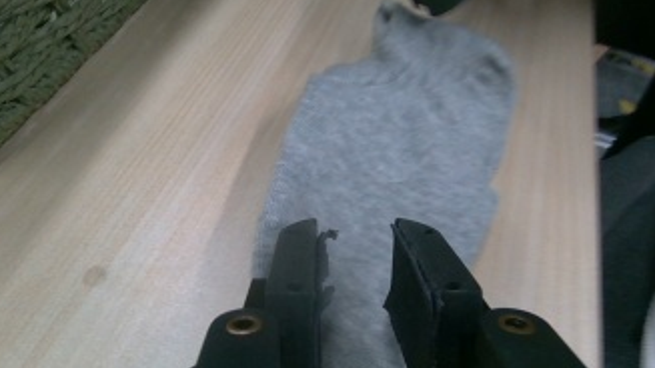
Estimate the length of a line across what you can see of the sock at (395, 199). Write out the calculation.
True span ~ 7.3 cm
Opposite edges: (281, 155), (484, 235)
Apparent span = sqrt((484 - 281)**2 + (235 - 155)**2) = 218 px
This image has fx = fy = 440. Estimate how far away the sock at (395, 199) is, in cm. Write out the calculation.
Depth = focal length * true span / apparent span = 440 * 7.3 / 218 = 14.7 cm
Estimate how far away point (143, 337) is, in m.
0.12
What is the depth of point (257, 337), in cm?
6.5
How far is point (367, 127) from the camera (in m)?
0.16
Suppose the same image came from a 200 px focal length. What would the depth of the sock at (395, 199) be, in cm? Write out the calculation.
Depth = focal length * true span / apparent span = 200 * 7.3 / 218 = 6.7 cm
